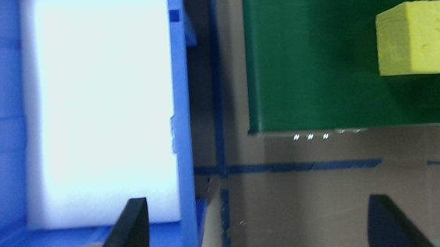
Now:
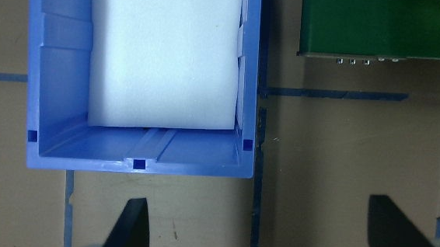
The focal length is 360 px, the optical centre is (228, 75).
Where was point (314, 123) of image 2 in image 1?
[282, 201]
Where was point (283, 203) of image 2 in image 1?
out of view
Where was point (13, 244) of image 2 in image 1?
out of view
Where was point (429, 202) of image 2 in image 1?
out of view
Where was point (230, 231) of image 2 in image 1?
out of view
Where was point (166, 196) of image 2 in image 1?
out of view
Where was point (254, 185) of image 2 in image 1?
out of view
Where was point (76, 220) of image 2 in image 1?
out of view
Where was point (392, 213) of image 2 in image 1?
on the gripper
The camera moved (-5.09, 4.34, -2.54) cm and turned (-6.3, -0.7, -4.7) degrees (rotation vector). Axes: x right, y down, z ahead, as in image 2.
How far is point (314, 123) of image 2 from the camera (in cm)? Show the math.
Match in image 1: (282, 201)
Lens distortion: small
Corrected for the turn = (282, 201) rotated by (6.3, 0.7, 4.7) degrees = (276, 162)
Parallax in y = 162 - 123 = 39 px
Pixels from centre = 162 - 75 = 87 px
Depth = (focal length * move down - pixels from centre * move ahead) / parallax = (360 * 4.34 - 87 * (-2.54)) / 39 = (1562.4 - (-220.98)) / 39 = 1783.38 / 39 = 45.7 cm
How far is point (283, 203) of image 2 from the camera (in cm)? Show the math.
Match in image 1: out of view, so can't triangulate
Depth by eye ≈ 46.3 cm
